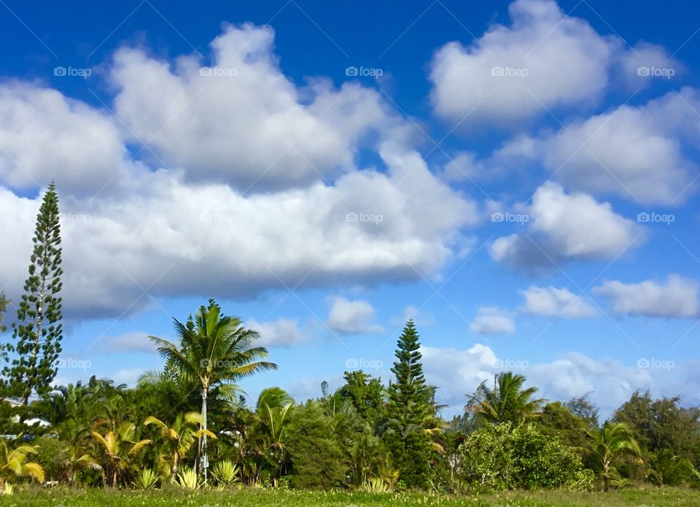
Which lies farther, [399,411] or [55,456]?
[399,411]

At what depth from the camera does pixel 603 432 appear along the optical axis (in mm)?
33969

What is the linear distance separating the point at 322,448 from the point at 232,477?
11.7ft

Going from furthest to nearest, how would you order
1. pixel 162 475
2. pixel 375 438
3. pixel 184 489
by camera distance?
pixel 375 438, pixel 162 475, pixel 184 489

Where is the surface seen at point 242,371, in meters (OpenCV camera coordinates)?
(-4.19, 4.60, 26.09)

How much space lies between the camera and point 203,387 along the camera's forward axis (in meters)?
25.6

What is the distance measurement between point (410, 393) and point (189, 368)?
10880 millimetres

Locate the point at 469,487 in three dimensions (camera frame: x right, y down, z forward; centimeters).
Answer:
(409, 804, 2302)

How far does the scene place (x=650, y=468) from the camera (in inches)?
1502

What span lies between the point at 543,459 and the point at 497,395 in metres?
11.8

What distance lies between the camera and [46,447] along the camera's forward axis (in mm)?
22969

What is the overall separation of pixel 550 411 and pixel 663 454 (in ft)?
23.1

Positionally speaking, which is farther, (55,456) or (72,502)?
(55,456)

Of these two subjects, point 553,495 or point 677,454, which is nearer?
point 553,495

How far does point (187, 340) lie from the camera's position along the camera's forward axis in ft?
84.9

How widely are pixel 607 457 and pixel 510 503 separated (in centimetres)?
1815

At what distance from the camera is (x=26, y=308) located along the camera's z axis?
3591 cm

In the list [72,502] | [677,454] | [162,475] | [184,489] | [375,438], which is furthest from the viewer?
[677,454]

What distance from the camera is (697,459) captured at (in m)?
40.3

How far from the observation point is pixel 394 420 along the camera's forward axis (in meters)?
31.3

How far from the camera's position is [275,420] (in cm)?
2661

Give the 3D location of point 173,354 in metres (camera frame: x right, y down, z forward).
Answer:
(-6.73, 3.83, 25.50)

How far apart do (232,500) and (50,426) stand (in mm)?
17381
